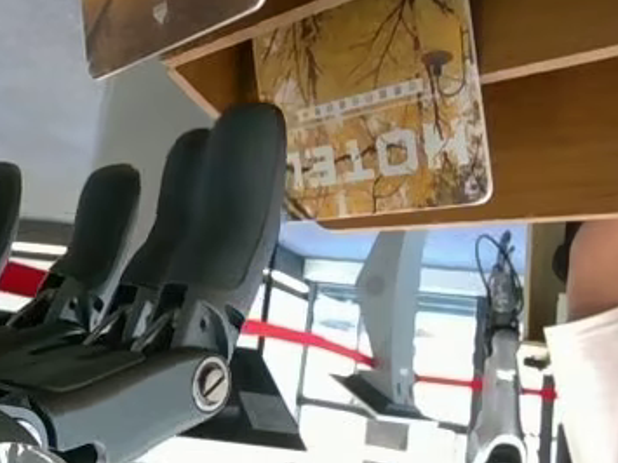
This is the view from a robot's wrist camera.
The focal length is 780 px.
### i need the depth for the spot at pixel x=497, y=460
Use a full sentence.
From the viewpoint of this photo, the spot at pixel x=497, y=460 is 6.3 ft away.

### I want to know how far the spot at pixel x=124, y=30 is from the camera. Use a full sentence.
The distance from the camera to the spot at pixel x=124, y=30 comes out to 0.5 ft.

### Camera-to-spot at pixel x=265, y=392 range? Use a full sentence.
The depth of the spot at pixel x=265, y=392 is 4.3 ft.

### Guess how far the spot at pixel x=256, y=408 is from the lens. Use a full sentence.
Judging by eye, the spot at pixel x=256, y=408 is 4.1 ft from the camera.

